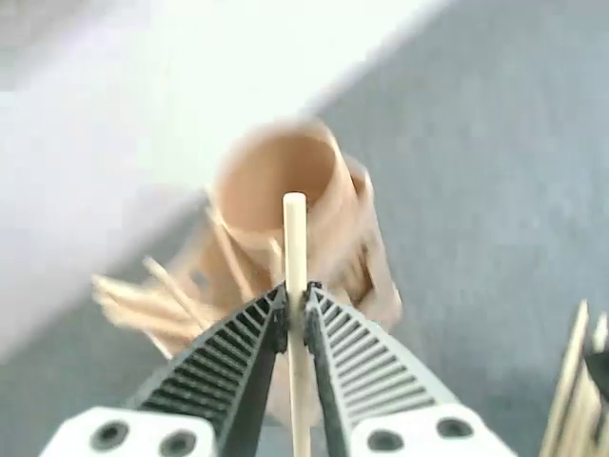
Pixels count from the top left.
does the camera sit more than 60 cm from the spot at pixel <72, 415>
No
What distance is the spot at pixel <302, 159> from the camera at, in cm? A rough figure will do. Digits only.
26
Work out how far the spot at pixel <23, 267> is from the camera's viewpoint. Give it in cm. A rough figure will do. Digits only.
44
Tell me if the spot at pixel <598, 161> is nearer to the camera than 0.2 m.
No
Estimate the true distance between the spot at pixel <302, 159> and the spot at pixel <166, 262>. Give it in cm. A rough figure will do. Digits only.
27
